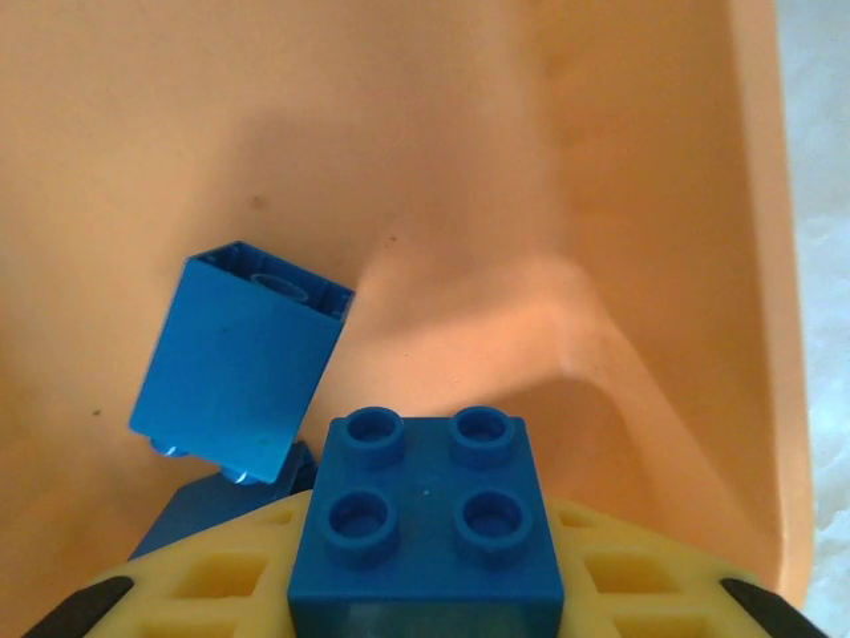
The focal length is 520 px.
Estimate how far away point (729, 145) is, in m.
0.072
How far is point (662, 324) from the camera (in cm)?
10.1
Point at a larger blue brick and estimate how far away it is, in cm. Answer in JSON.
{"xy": [426, 541], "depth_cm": 6.5}
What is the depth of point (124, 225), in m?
0.125
